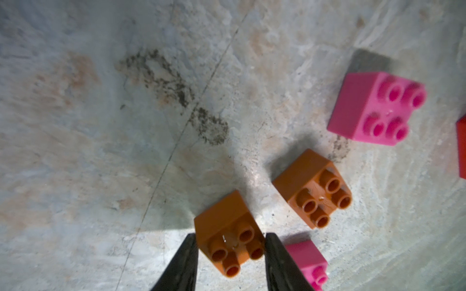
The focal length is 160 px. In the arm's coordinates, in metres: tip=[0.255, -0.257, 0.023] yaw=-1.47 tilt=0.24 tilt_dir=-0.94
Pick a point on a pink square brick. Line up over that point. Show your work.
Pink square brick: pixel (379, 98)
Spot straight below the gripper: (230, 240)
Gap right in the image ≈ 0.073 m
Gap up in the image ≈ 0.074 m
Image right, in the arm's axes = (cos(yaw), sin(yaw)) = (cos(-1.47), sin(-1.47)) = (0.101, -0.995)
Image up, in the arm's axes = (-sin(yaw), cos(yaw)) = (0.995, 0.101)
Move = gap right * image right + gap up * image up = 0.073 * (0.101, -0.995) + 0.074 * (0.995, 0.101) = (0.081, -0.065) m
New position = tip + move = (0.255, -0.257) + (0.081, -0.065) = (0.336, -0.322) m
Distance to move = sqrt(0.081^2 + (-0.065)^2) = 0.104 m
Lined up to begin with (within 0.02 m)? 0.104 >= 0.02, so no
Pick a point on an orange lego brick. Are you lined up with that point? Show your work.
Orange lego brick: pixel (311, 186)
Spot straight below the gripper: (230, 240)
Gap right in the image ≈ 0.044 m
Gap up in the image ≈ 0.031 m
Image right, in the arm's axes = (cos(yaw), sin(yaw)) = (cos(-1.47), sin(-1.47)) = (0.101, -0.995)
Image up, in the arm's axes = (-sin(yaw), cos(yaw)) = (0.995, 0.101)
Move = gap right * image right + gap up * image up = 0.044 * (0.101, -0.995) + 0.031 * (0.995, 0.101) = (0.035, -0.041) m
New position = tip + move = (0.255, -0.257) + (0.035, -0.041) = (0.290, -0.298) m
Distance to move = sqrt(0.035^2 + (-0.041)^2) = 0.054 m
Lined up (within 0.02 m)? 0.054 >= 0.02, so no
